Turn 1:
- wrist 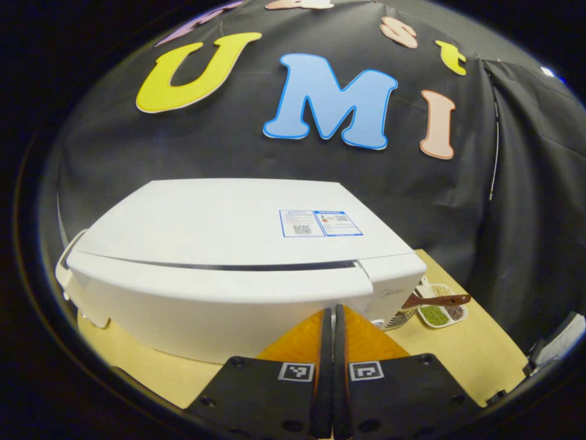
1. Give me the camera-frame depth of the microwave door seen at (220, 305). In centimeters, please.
around 12.5 centimetres
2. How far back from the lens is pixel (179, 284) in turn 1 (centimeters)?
around 12.5 centimetres
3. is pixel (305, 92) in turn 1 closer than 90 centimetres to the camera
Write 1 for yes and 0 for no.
1
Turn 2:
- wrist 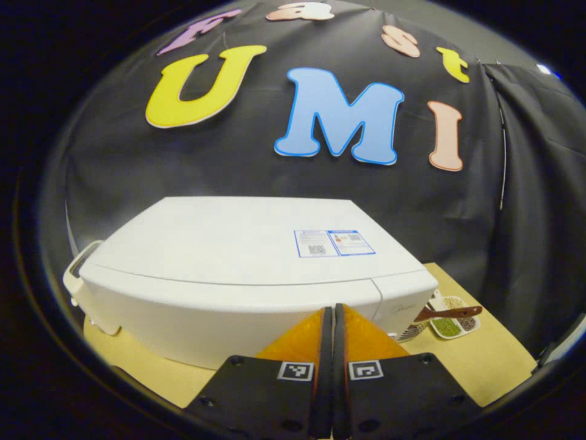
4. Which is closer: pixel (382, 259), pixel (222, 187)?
pixel (382, 259)
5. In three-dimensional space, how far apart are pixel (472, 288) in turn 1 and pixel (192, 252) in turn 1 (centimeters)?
around 106.2 centimetres
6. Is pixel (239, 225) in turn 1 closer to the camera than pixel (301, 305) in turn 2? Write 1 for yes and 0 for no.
0
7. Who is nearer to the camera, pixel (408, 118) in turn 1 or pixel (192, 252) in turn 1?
pixel (192, 252) in turn 1
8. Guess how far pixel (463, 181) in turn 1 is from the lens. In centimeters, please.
around 51.9 centimetres
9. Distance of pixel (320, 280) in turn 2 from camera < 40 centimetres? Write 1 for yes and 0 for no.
1
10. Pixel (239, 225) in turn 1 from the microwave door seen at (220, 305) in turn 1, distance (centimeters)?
around 10.3 centimetres
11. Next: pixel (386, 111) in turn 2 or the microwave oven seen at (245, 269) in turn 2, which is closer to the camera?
the microwave oven seen at (245, 269) in turn 2
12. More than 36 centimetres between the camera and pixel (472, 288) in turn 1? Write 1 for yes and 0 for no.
1
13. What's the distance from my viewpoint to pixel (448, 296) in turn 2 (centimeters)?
around 38.6 centimetres
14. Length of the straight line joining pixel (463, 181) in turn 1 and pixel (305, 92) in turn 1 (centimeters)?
around 66.5 centimetres
